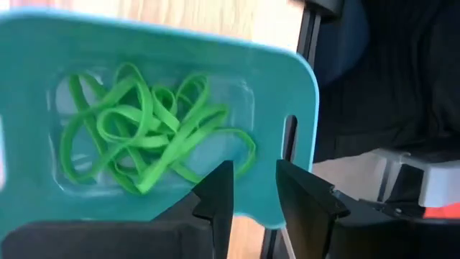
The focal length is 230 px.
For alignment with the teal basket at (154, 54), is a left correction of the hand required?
yes
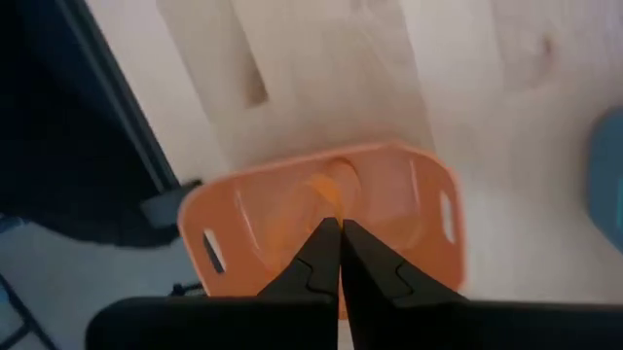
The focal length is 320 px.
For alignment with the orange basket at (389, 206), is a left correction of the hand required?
no
